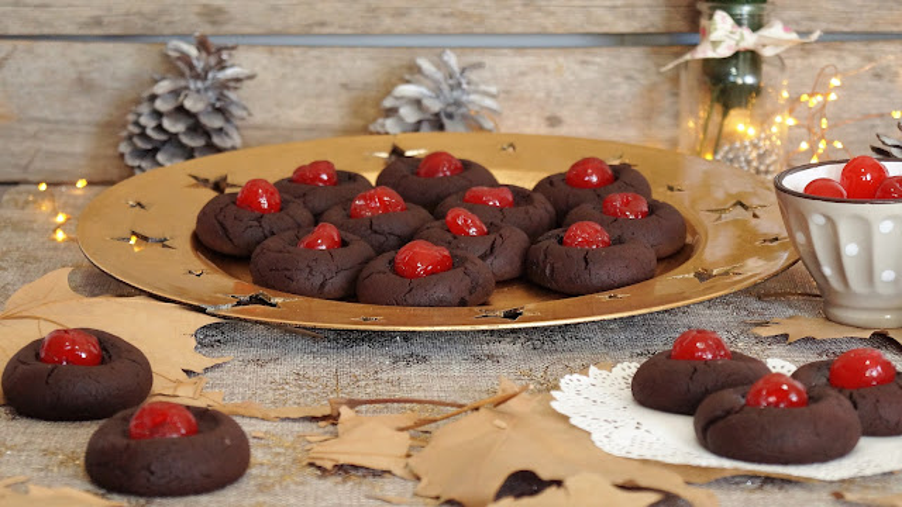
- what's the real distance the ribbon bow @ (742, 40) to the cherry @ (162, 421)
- 45.2cm.
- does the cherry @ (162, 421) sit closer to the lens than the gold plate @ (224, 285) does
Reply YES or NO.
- YES.
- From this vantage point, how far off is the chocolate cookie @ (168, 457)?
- 57.4cm.
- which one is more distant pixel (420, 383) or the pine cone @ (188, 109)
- The pine cone @ (188, 109).
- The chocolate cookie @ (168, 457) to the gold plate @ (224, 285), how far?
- 16.6cm.
